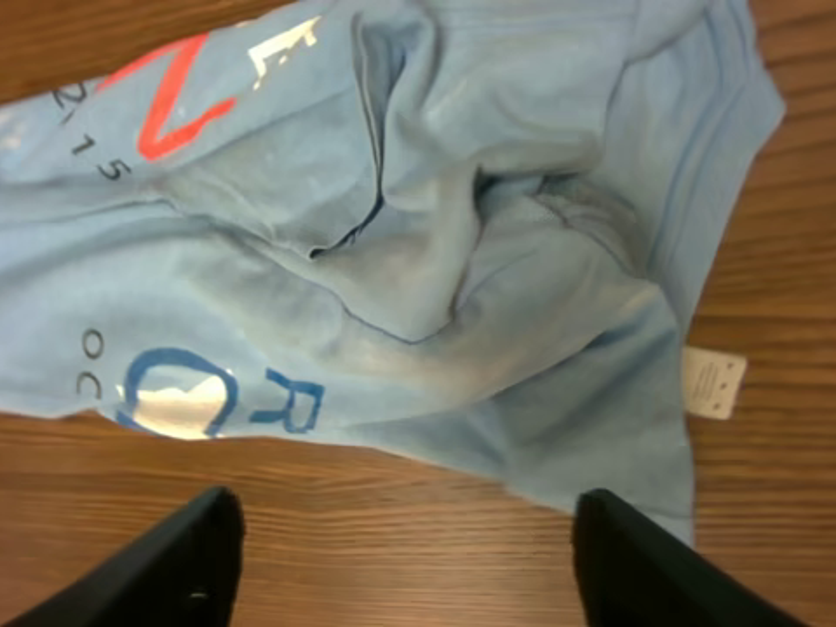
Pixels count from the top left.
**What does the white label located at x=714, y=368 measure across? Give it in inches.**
0.8 inches

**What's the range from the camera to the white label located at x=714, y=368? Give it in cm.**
21.7 centimeters

